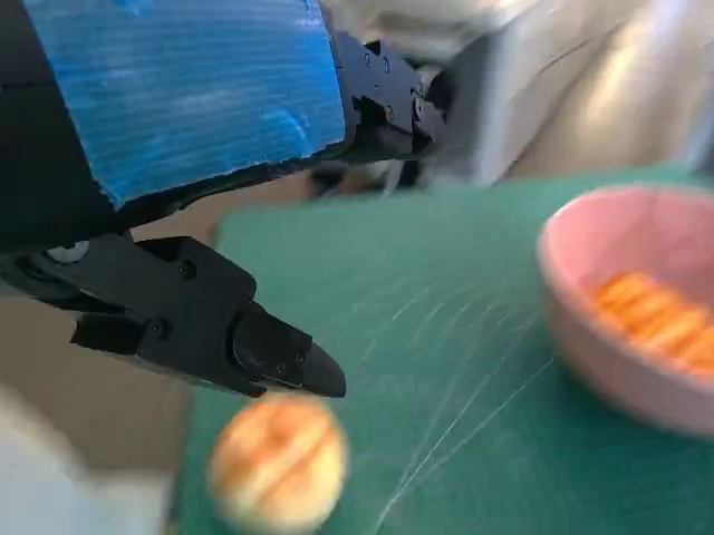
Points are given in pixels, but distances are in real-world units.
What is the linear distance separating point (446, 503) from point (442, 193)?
0.371 meters

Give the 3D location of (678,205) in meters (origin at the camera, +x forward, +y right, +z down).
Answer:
(0.321, 0.240, -0.048)

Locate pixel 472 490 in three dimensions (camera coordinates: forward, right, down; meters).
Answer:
(0.271, 0.073, 0.138)

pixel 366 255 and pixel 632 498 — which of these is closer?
pixel 632 498

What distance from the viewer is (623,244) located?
1.099ft

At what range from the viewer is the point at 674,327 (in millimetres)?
274

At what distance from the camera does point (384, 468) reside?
28.3 centimetres

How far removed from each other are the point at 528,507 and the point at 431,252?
25.3 cm

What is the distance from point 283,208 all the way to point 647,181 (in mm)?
465

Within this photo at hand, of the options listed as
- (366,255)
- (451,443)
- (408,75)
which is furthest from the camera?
(366,255)

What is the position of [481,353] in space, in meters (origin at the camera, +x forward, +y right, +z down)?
(0.354, 0.102, 0.068)

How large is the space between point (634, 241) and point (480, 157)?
92.7 centimetres

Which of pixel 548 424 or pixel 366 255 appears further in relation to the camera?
pixel 366 255

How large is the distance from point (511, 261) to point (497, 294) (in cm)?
5.4

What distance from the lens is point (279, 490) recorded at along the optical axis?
22.8cm

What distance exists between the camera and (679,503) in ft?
0.859

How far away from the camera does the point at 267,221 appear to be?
508 mm

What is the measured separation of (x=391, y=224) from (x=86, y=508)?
367 mm

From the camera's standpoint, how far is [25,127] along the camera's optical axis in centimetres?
5.0

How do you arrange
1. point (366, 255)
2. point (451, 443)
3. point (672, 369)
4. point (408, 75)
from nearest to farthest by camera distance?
1. point (408, 75)
2. point (672, 369)
3. point (451, 443)
4. point (366, 255)

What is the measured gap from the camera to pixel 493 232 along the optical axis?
0.480 m

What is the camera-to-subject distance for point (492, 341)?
0.363 metres

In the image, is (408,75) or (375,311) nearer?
(408,75)
